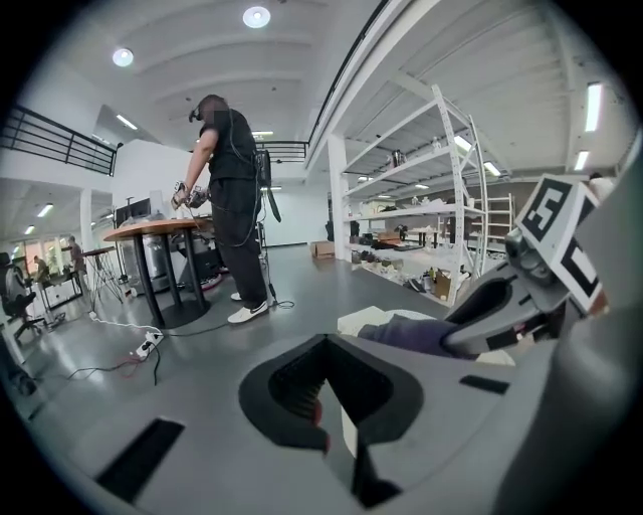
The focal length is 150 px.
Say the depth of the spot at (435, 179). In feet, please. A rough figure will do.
5
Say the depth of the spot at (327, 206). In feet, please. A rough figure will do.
19
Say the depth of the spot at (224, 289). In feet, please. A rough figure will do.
5
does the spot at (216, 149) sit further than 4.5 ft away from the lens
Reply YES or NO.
NO.
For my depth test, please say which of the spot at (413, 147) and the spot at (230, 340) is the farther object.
spot at (413, 147)
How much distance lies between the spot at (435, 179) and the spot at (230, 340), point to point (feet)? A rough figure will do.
8
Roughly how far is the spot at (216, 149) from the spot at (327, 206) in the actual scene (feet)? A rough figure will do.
18
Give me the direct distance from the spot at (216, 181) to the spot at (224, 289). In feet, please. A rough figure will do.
4
